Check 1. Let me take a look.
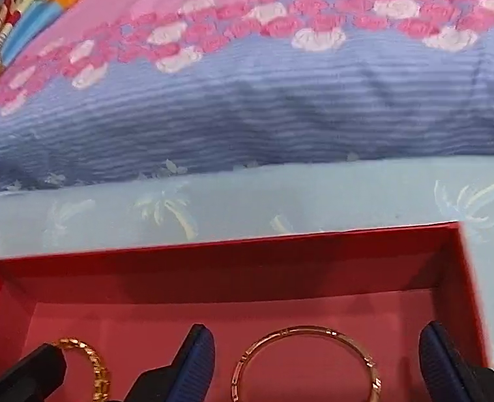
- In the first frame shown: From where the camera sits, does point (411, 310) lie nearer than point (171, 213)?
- yes
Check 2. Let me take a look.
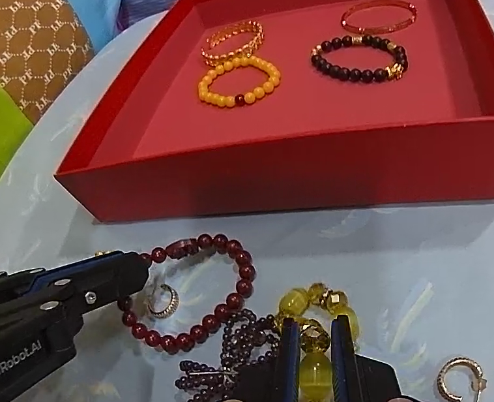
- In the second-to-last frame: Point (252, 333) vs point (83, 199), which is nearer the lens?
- point (252, 333)
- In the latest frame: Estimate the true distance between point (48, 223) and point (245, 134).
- 6.6 inches
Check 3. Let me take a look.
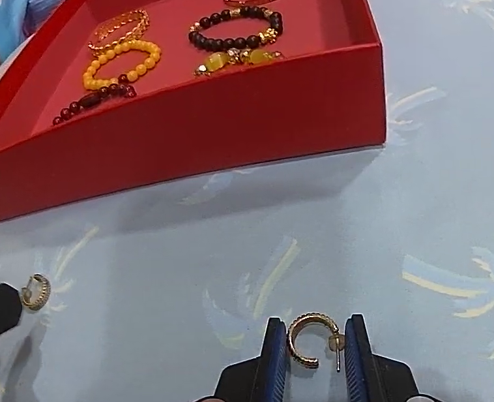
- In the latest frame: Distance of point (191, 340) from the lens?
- 5.6 inches
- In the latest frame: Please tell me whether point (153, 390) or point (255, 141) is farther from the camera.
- point (255, 141)
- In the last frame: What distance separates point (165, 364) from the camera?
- 5.5 inches
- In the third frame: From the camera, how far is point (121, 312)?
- 6.2 inches
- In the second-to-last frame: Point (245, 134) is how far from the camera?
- 10.0 inches
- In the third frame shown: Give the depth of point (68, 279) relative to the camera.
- 7.0 inches
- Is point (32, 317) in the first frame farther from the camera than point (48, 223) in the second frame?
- no
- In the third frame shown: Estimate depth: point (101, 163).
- 7.0 inches
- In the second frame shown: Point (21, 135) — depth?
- 16.4 inches
